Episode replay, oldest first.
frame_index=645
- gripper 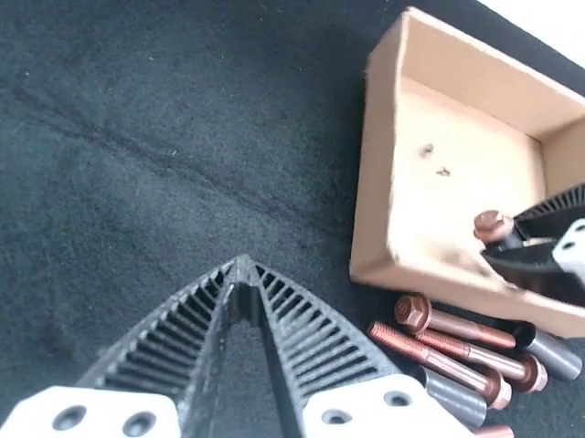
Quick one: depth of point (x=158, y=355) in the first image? around 0.09 meters
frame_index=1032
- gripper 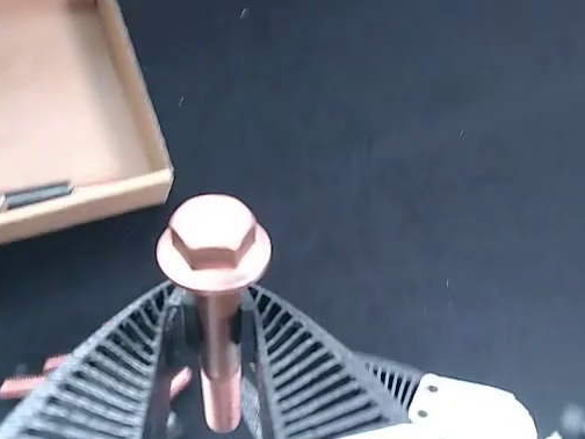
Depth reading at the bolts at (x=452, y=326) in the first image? around 0.20 meters
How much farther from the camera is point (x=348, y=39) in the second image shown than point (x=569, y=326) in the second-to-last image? 0.18 meters
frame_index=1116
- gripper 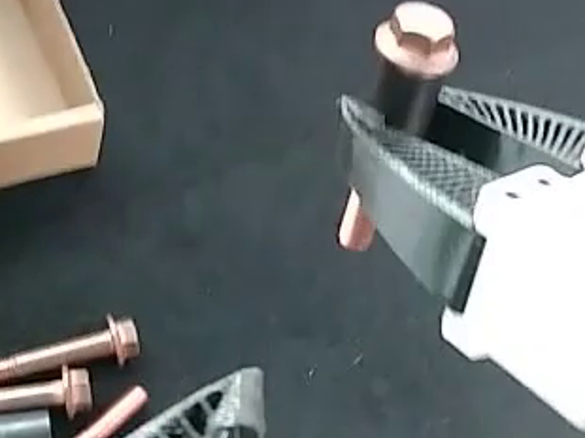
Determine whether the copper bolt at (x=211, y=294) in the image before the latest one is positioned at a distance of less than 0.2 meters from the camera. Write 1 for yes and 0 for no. 1
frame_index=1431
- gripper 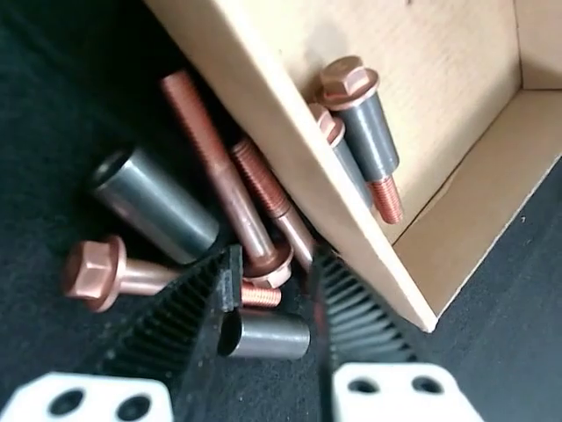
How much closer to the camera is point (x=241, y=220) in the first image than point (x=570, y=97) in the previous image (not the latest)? 0.33 meters
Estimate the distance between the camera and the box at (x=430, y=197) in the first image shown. around 0.24 meters
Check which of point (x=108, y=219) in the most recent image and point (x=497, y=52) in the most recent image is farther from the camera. point (x=497, y=52) in the most recent image
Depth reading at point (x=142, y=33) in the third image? around 0.45 meters
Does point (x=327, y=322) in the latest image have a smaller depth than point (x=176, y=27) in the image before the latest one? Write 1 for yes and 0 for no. 1
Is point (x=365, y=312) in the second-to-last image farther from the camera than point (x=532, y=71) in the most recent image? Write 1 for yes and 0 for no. 1
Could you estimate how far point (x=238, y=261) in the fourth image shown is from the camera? around 0.13 meters
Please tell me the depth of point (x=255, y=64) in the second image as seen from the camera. around 0.36 meters
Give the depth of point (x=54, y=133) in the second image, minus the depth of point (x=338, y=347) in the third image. -0.10 meters
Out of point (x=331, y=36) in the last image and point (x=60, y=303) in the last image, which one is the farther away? point (x=331, y=36) in the last image
